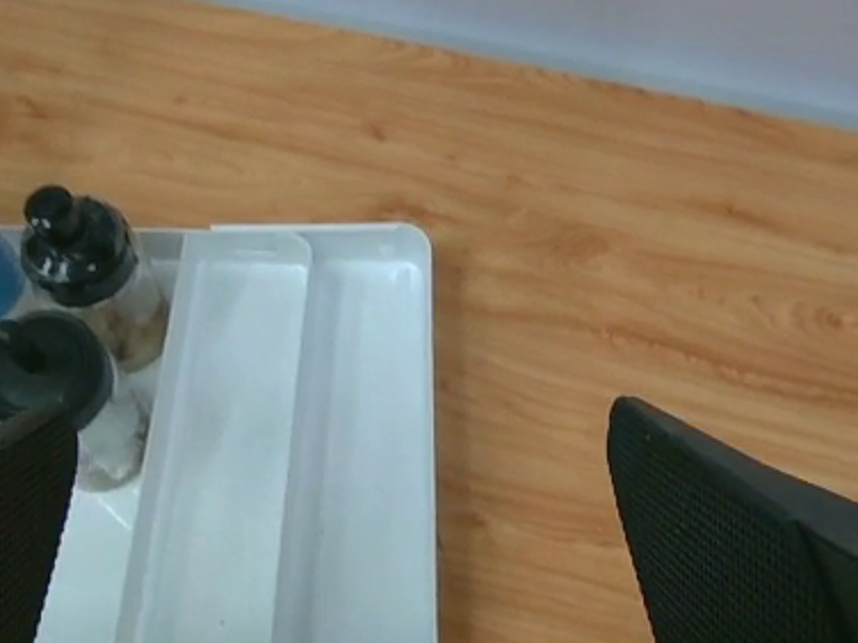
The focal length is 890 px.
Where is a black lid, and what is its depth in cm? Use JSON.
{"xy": [44, 359], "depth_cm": 42.7}
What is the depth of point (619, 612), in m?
0.466
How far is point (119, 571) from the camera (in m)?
0.489
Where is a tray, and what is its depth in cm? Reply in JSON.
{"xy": [261, 573], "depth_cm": 48.3}
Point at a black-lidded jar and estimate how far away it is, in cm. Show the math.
Pixel: (83, 261)
Edges: (64, 307), (133, 234)
Span in pixels = √((133 − 64)² + (307 − 234)²) = 100 px
True span ≈ 5.2 cm
Distance = focal length × true span / span in pixels = 890 × 5.2 / 100 = 46.3 cm
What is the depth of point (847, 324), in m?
0.535
